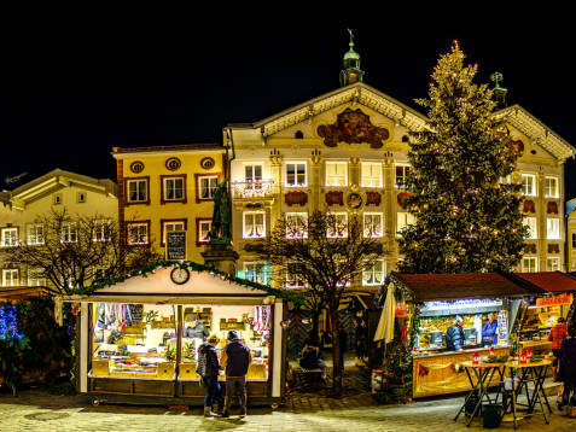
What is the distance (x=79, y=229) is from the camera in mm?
27973

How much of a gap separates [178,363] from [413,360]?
5.26m

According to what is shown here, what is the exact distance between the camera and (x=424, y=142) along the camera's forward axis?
78.0 ft

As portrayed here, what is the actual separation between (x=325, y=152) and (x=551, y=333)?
57.1ft

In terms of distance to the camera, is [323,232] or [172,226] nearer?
[323,232]

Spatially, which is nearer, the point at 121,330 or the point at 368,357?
the point at 121,330

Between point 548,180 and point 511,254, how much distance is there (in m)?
16.3

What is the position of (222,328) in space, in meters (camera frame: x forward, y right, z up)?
(13.85, -1.52, -2.63)

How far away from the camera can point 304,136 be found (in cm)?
3183

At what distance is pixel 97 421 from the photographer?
11.4m

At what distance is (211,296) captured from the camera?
13.2 m

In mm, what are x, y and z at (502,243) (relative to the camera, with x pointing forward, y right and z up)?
(22331, 7904, -1000)

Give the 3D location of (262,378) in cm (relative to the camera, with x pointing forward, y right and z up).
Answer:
(1300, -56, -354)

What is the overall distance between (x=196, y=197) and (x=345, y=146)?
8.59 metres

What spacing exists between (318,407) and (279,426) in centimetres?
257

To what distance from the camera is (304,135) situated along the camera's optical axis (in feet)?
105

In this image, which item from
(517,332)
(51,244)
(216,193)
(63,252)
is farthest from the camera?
(51,244)

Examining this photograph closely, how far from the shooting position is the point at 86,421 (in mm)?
11371

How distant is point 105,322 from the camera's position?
13.7m

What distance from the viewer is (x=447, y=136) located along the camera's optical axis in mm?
23135

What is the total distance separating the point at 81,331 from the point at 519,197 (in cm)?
1846

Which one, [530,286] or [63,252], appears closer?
[530,286]

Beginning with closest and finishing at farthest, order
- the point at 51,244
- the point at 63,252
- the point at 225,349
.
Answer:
1. the point at 225,349
2. the point at 63,252
3. the point at 51,244
